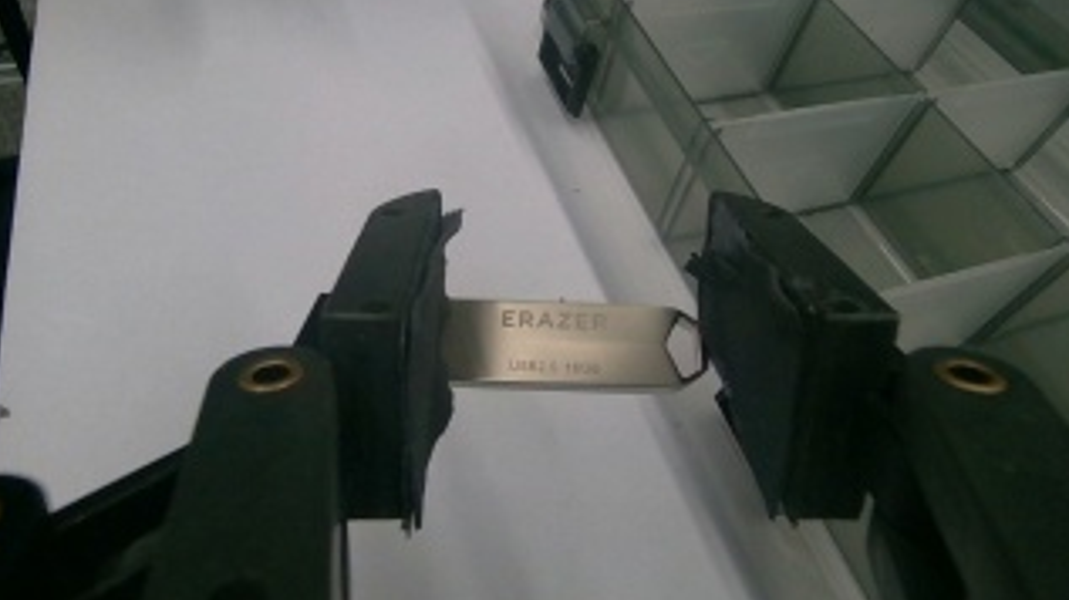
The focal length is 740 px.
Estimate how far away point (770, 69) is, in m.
0.23
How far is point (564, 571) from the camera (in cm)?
13.9
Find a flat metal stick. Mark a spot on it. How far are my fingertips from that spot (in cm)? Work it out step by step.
Where the fingertips would meet: pixel (568, 245), depth: about 11.2 cm
Flat metal stick: pixel (558, 321), depth: about 9.1 cm
Ahead = object depth - fingertip depth = 9.1 - 11.2 = -2.1 cm
Right of the fingertips: about -0.3 cm
Down from the fingertips: about 0.8 cm
Distance = sqrt(ahead^2 + right^2 + down^2) = sqrt((-2.1)^2 + (-0.3)^2 + 0.8^2) = 2.3 cm
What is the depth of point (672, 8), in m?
0.20
